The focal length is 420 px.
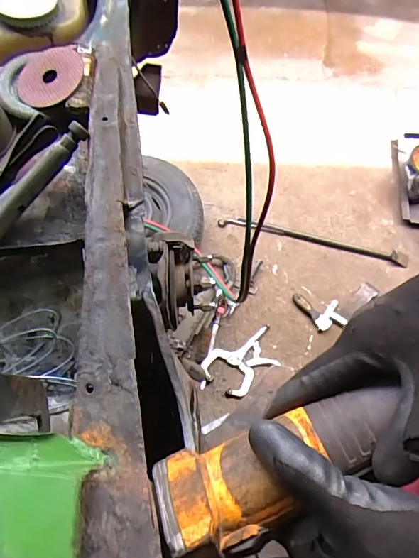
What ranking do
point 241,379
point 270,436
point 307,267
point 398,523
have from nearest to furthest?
point 398,523, point 270,436, point 241,379, point 307,267

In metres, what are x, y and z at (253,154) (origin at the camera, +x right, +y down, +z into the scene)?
(0.186, -0.522, 1.744)

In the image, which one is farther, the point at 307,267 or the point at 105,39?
the point at 307,267

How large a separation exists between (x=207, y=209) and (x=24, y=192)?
1.268 metres

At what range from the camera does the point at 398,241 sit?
1.552 meters

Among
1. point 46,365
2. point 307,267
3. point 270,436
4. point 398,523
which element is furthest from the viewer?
point 307,267

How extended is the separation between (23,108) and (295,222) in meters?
1.291

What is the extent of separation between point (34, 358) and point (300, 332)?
1.116 meters

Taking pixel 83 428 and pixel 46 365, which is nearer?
pixel 83 428

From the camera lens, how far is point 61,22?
0.465 meters

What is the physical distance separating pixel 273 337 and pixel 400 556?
3.839 ft

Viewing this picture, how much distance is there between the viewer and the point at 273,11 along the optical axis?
2.191 metres

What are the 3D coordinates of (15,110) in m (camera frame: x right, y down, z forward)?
(-0.184, -0.160, 0.395)

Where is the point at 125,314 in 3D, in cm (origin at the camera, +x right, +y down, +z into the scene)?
(-6.2, 2.6, 30.5)

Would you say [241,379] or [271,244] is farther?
[271,244]

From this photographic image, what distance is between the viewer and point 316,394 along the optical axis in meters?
0.274

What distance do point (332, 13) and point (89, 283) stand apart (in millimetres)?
2600

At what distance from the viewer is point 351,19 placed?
7.585 ft

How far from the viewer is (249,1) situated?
2163 millimetres

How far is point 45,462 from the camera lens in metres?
0.255

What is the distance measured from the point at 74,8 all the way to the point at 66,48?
10.8cm

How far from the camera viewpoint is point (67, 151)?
1.193ft

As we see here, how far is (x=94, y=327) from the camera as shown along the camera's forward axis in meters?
0.298
